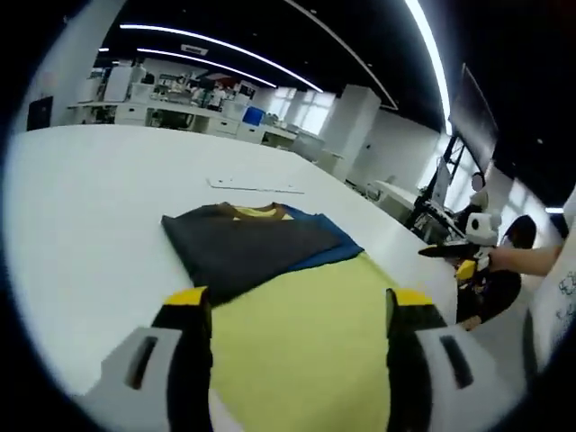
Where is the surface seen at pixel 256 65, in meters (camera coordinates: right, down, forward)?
(-1.338, -4.853, 4.852)

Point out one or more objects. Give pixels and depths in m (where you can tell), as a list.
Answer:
- folded garment (280, 297): 0.212 m
- wide white table (82, 207)
- thin white strip (256, 187): 0.482 m

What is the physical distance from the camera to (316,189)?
2.249 feet

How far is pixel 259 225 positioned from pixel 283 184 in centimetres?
28.7

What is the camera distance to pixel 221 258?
21.8cm

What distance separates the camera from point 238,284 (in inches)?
7.58

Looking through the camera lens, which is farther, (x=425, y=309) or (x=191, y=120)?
(x=191, y=120)

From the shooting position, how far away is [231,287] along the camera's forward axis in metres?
0.184

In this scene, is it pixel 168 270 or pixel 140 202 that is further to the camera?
pixel 140 202

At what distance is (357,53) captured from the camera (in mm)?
2434

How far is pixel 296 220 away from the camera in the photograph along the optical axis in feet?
1.297

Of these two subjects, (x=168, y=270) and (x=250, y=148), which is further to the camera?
(x=250, y=148)

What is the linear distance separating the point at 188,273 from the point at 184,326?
144 millimetres

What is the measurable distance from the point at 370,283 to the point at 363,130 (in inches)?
190.72

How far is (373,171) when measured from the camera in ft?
16.221

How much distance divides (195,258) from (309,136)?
2.802 meters

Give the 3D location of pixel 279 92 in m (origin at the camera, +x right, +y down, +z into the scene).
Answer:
(-0.673, -4.511, 6.188)

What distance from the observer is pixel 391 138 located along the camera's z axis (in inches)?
178.67
